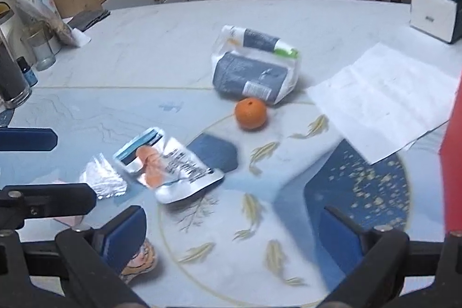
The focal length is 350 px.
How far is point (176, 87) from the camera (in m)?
0.49
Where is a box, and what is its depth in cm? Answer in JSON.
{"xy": [445, 14], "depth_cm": 43.8}
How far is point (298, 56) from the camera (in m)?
0.40
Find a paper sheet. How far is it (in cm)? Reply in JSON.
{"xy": [387, 99], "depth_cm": 39.1}
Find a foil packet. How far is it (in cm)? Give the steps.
Position in the image: (159, 162)
Edge pixels: (148, 187), (186, 147)
Size in the image = √((186 - 148)² + (187 - 147)²) = 55 px
True size ≈ 6.1 cm
Depth = focal length × true size / size in the image = 350 × 6.1 / 55 = 38.8 cm
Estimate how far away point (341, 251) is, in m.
0.12
